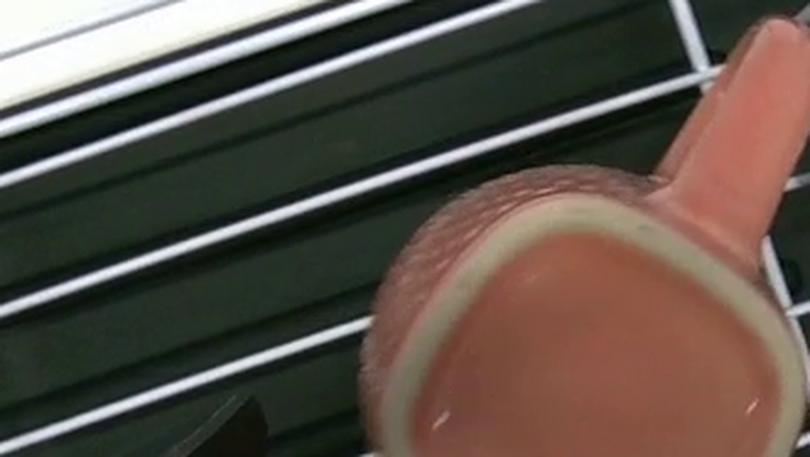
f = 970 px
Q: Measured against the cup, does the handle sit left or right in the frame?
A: right
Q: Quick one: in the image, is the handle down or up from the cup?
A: up
